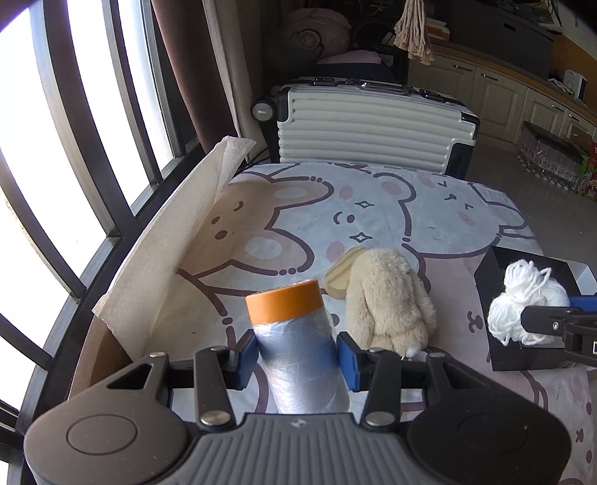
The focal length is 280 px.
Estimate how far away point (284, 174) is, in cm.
61.9
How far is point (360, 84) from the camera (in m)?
0.535
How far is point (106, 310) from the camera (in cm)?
24.5
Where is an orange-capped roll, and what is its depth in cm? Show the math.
Pixel: (295, 300)
Opposite edges: (248, 312), (320, 293)
Size in the image = √((320 - 248)² + (312 - 293)²) = 74 px
True size ≈ 3.9 cm
Distance = focal length · true size / size in the image = 280 · 3.9 / 74 = 14.8 cm
